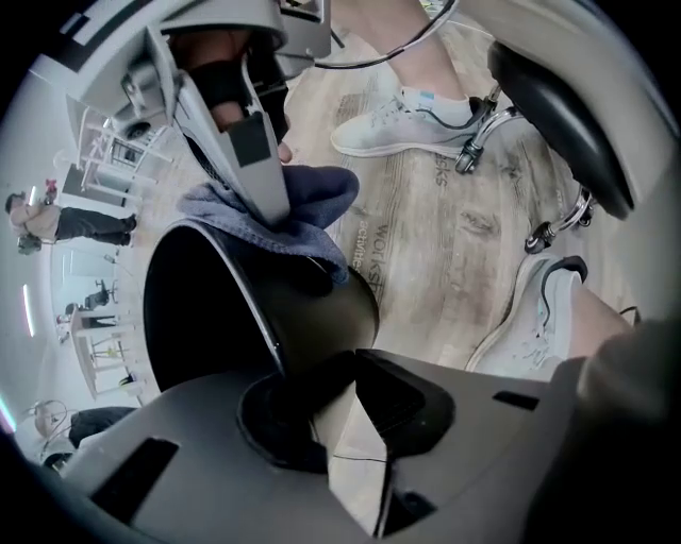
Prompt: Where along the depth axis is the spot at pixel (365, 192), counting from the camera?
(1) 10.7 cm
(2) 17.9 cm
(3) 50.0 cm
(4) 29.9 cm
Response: 4

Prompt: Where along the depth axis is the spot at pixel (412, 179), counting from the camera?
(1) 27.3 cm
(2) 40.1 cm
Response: 1

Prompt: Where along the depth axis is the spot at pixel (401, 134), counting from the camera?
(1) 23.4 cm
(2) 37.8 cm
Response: 1

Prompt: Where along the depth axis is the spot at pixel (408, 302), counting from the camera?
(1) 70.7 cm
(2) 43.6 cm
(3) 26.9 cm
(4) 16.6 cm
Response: 3

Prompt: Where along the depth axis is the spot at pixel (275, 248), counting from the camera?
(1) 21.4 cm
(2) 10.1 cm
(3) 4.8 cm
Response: 2

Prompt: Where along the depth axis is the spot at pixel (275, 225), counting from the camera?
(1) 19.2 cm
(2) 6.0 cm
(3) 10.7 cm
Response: 3

